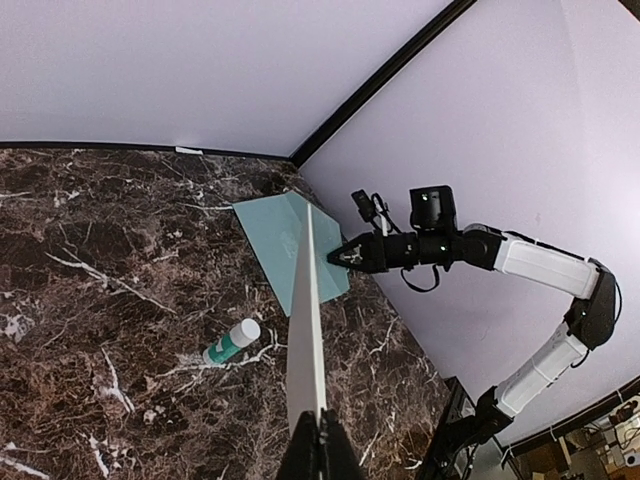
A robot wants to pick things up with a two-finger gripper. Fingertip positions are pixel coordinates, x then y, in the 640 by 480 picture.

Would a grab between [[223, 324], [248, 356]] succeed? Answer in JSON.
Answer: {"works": true}

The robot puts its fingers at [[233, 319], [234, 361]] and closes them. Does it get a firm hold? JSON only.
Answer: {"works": true}

